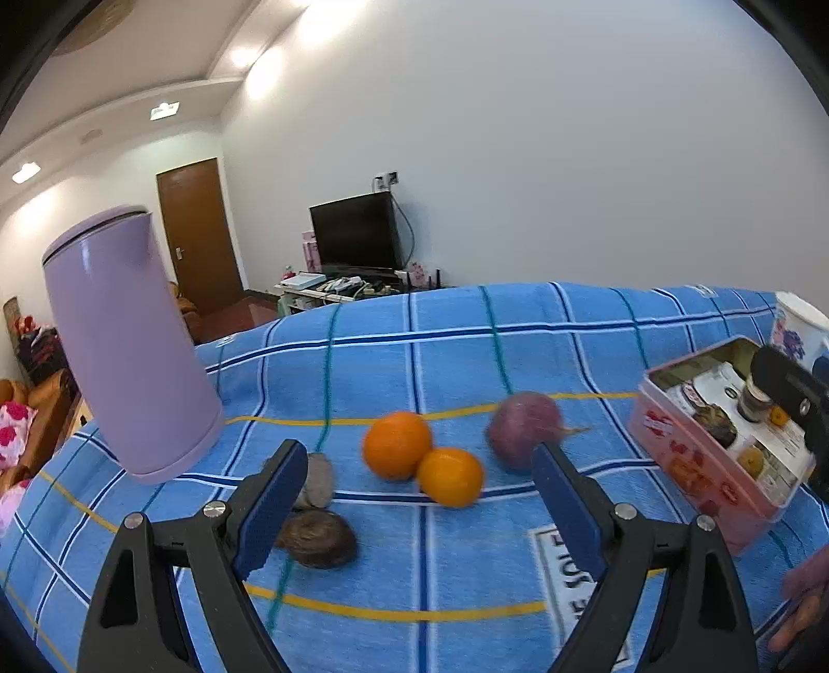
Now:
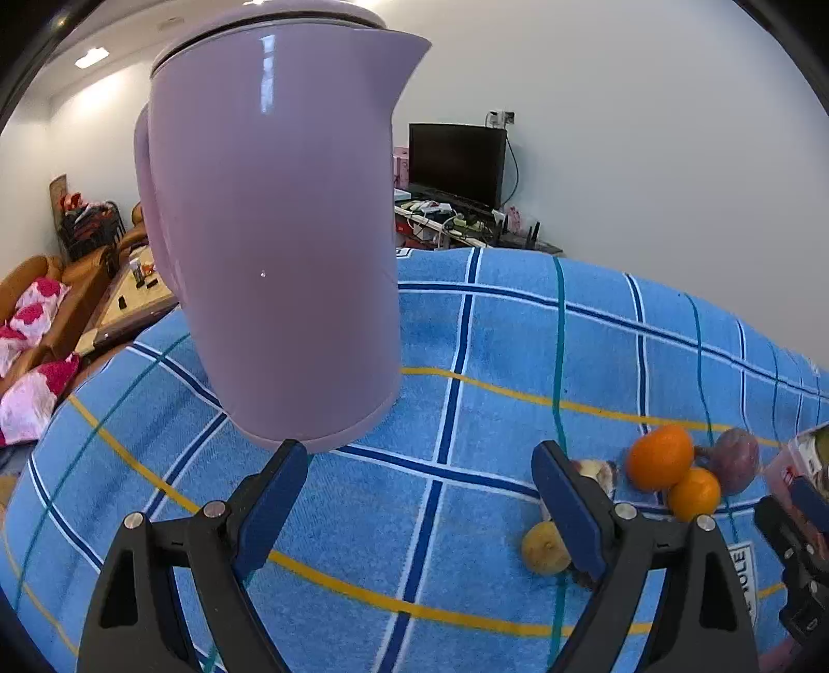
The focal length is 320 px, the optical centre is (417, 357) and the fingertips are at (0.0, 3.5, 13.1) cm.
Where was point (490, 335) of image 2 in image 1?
[280, 382]
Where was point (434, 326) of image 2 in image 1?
[246, 386]
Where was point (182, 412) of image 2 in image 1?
[101, 469]
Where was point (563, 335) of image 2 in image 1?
[329, 366]
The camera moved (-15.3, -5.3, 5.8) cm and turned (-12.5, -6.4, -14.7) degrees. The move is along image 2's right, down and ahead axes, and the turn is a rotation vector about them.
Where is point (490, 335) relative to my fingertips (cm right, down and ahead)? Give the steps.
Match in image 1: (280, 382)
Lens distortion: too large to triangulate
Depth ≈ 24.2 cm
Right of the camera ≈ 5.7 cm
Down from the camera ≈ -1.7 cm
From the fingertips = (right, down, depth) − fingertips = (5.7, -1.7, 24.2) − (0.0, 3.5, 13.1) = (5.7, -5.2, 11.1) cm
Between the fingers? no
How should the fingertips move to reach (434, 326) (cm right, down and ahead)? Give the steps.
Match in image 1: (246, 386)
Lens distortion: too large to triangulate
Depth ≈ 25.7 cm
Right of the camera = (x − centre x) × depth / focal length = (434 − 417) × 25.7 / 320 = 1.4 cm
Down from the camera = (y − centre y) × depth / focal length = (326 − 357) × 25.7 / 320 = -2.5 cm
From the fingertips = (right, down, depth) − fingertips = (1.4, -2.5, 25.7) − (0.0, 3.5, 13.1) = (1.4, -6.0, 12.6) cm
Between the fingers? no
